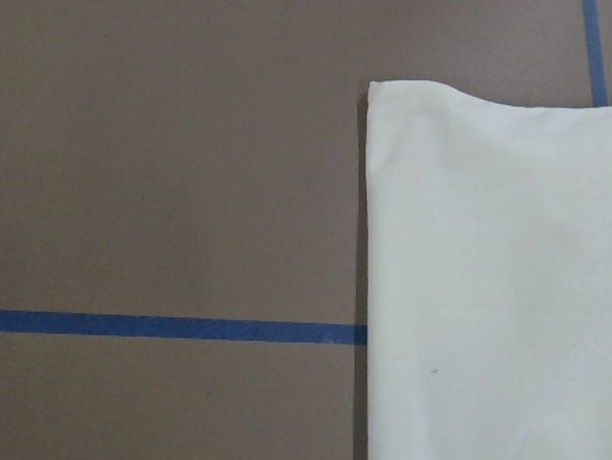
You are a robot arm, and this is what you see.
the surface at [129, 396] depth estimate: 30.7 centimeters
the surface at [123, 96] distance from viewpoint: 34.7 centimeters
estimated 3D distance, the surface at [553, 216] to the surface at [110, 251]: 23.9 centimeters
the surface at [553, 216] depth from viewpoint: 35.8 centimeters
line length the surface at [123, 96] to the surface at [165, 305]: 11.5 centimeters
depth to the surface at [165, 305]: 32.0 centimeters
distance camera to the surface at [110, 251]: 32.4 centimeters
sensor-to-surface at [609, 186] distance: 36.8 centimeters
